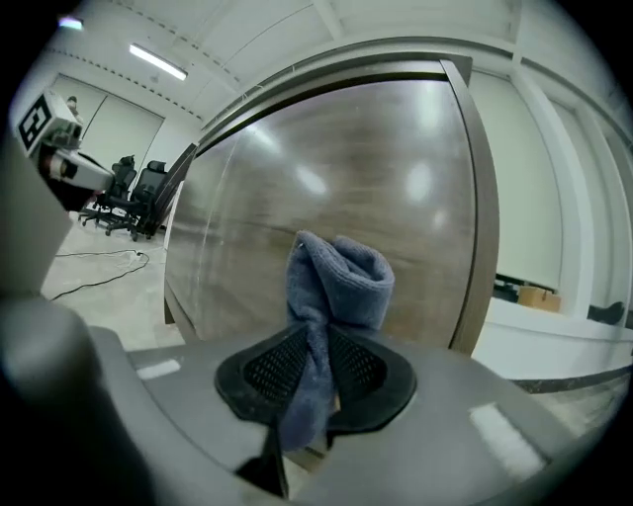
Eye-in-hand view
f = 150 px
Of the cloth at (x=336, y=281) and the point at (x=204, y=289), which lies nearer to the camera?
cloth at (x=336, y=281)

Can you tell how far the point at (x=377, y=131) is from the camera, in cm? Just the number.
11

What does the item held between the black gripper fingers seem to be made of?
Soft, fluffy fabric

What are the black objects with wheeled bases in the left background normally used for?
Sitting on

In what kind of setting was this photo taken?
It was taken indoors, in a bright room with white walls and ceiling lights.

